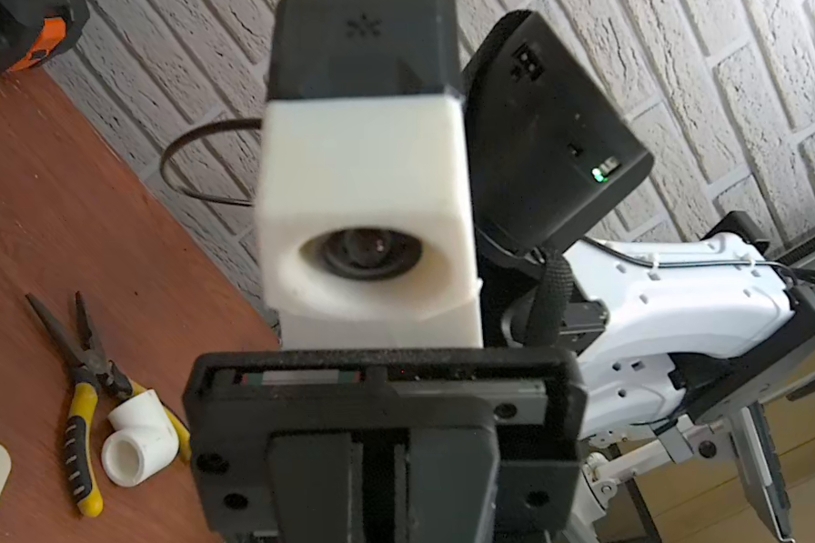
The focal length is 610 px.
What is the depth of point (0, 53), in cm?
43.4
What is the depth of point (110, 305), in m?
0.465
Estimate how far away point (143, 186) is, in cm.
60.7
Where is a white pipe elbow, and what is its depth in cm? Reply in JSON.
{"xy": [141, 446], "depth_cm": 37.9}
